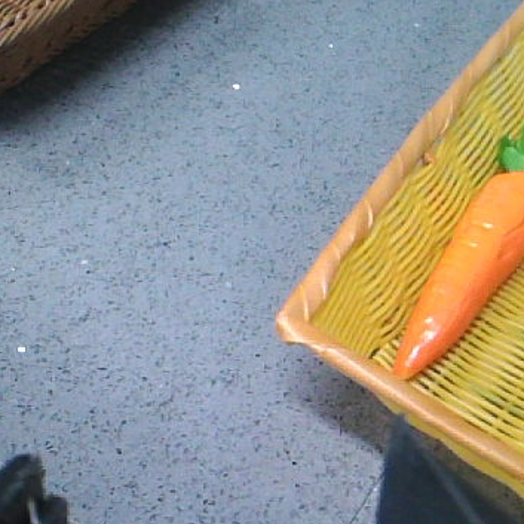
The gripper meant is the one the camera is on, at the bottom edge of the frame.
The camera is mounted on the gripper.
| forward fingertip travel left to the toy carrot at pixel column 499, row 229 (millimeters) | 261 |
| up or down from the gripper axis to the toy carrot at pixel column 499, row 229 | down |
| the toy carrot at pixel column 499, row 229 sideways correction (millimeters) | right 144 |
